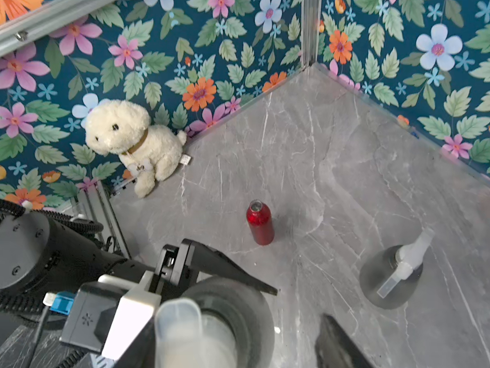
> If you nudge a selection box from the small red bottle at x=258, y=214 to the whitish spray nozzle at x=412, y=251 on this image using arrow keys, do you press left or right? Answer in JSON.
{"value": "right"}
> Would turning the camera to the right make the whitish spray nozzle drift toward the edge of the frame? Answer in JSON.
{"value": "no"}
